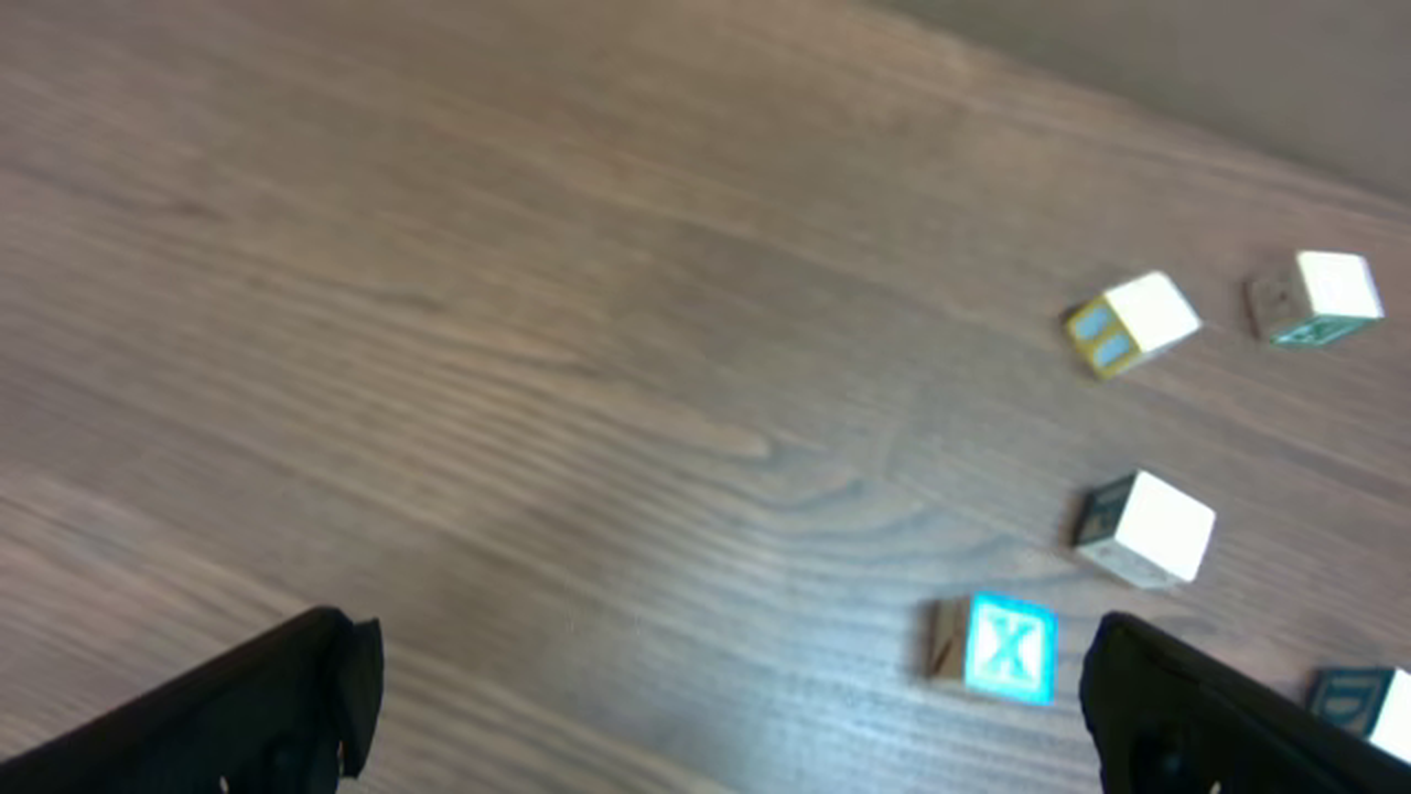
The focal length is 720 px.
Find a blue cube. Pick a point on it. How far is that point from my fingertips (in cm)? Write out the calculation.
Where the fingertips would meet: at (701, 653), depth ≈ 9.5 cm
Blue cube: at (993, 631), depth ≈ 23.8 cm
Forward = object depth - fingertip depth = 23.8 - 9.5 = 14.3 cm
Right of the fingertips ≈ 9.6 cm
Down from the fingertips ≈ 4.4 cm
Distance = sqrt(forward^2 + right^2 + down^2) = sqrt(14.3^2 + 9.6^2 + 4.4^2) = 17.8 cm
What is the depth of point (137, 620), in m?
0.24
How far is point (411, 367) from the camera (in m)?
0.29
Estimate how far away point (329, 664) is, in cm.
9.1
